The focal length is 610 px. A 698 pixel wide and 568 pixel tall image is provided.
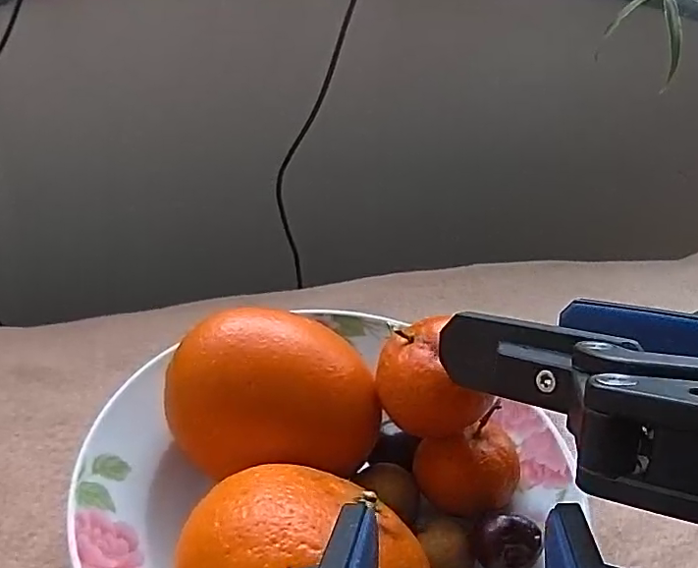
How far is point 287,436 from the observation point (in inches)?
7.16

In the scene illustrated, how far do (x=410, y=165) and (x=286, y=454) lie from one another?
31.8 cm

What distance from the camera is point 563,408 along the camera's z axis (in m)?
0.125

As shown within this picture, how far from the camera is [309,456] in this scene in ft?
0.600

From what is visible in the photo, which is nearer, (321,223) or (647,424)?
(647,424)

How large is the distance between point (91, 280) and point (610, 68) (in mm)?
445

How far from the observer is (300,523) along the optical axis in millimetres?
138

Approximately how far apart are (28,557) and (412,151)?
371 millimetres

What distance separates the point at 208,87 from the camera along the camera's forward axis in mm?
380

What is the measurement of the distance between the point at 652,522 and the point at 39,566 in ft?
0.811

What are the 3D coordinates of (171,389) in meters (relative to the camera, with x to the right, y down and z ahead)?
(-0.059, 0.033, 0.192)

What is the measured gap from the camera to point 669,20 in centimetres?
32.0

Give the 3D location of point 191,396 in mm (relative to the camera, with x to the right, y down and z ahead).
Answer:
(-51, 34, 186)

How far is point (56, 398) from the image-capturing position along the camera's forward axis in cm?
24.9

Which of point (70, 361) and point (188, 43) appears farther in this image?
point (188, 43)

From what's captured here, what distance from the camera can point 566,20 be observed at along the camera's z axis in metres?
0.423

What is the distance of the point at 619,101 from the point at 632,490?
0.477 metres

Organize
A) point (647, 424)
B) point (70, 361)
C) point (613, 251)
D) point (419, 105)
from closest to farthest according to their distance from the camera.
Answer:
point (647, 424), point (70, 361), point (419, 105), point (613, 251)

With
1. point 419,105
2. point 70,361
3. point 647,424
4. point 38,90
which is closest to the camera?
point 647,424

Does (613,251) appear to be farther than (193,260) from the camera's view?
Yes

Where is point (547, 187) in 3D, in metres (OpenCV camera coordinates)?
(0.171, -0.088, 0.509)

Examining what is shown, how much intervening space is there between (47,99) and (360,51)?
0.212 metres

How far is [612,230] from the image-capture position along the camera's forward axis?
0.566 m
